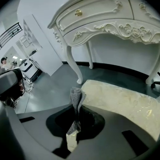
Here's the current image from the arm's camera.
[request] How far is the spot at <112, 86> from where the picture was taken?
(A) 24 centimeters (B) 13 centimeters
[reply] B
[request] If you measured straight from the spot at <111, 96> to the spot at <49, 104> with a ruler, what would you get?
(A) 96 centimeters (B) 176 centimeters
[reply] A
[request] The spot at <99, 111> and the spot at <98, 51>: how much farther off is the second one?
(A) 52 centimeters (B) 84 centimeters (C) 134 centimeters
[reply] A
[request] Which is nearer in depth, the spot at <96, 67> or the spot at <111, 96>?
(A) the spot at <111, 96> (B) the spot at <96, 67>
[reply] A
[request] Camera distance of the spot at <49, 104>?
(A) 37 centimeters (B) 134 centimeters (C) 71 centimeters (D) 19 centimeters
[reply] C
